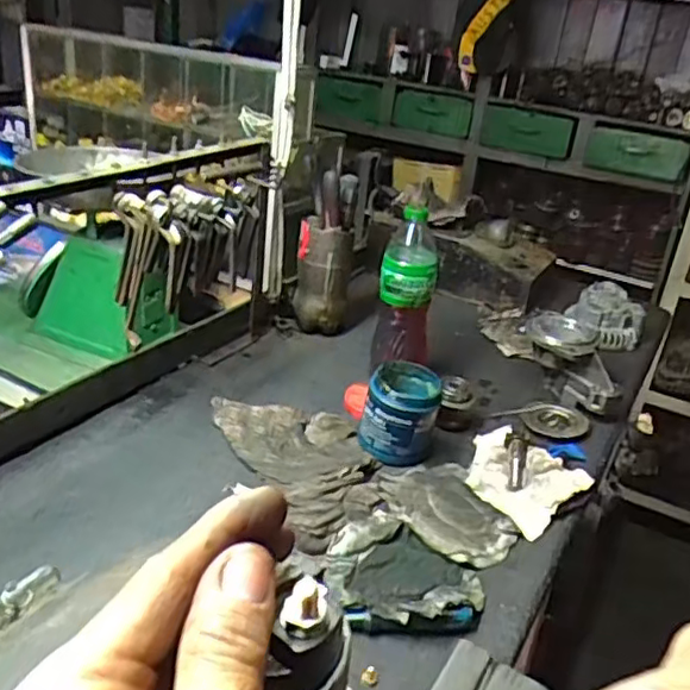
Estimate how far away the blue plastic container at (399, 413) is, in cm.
90.6
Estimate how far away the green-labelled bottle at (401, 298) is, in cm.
102.3
